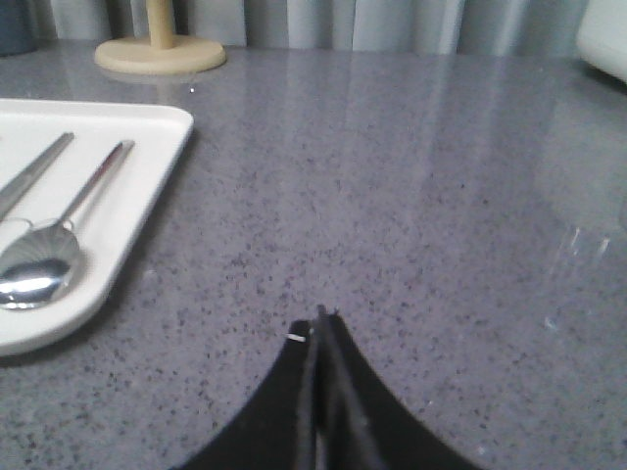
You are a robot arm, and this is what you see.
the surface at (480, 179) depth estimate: 34.0 cm
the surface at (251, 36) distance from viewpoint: 66.6 cm
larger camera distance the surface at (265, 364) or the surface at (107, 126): the surface at (107, 126)
